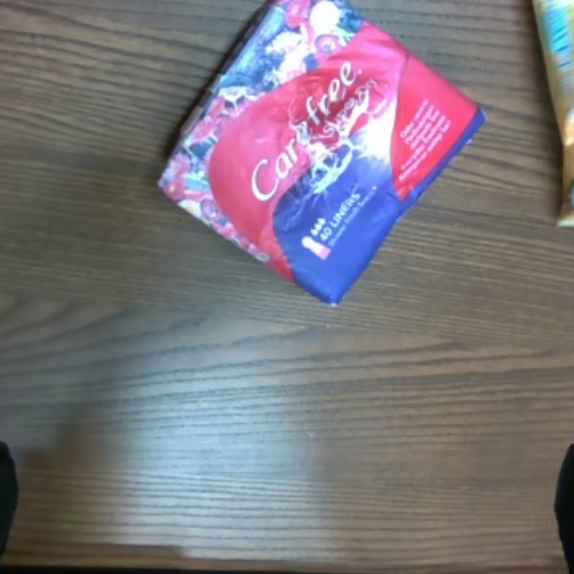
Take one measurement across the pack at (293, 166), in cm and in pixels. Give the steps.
Actual size ≈ 12.7 cm
Edge pixels: (235, 242), (393, 38)
Size in the image = sqrt((393 - 235)^2 + (242 - 38)^2) = 258 px
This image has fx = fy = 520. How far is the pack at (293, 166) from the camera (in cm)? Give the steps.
Distance = focal length * actual size / size in the image = 520 * 12.7 / 258 = 25.6 cm
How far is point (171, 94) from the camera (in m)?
0.295
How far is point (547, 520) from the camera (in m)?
0.426
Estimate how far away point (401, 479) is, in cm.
39.4
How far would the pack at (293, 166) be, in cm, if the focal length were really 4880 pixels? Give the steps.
Distance = focal length * actual size / size in the image = 4880 * 12.7 / 258 = 240.2 cm
